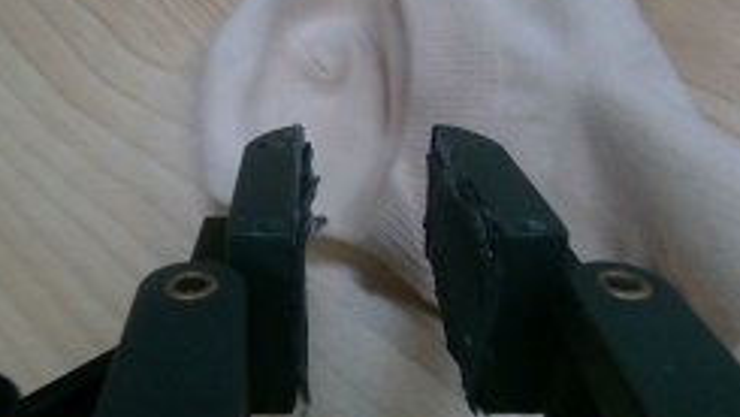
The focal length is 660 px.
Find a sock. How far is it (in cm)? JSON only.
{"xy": [403, 34], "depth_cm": 13.5}
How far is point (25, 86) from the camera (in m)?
0.15
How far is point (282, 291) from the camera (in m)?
0.08
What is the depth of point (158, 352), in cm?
6.2
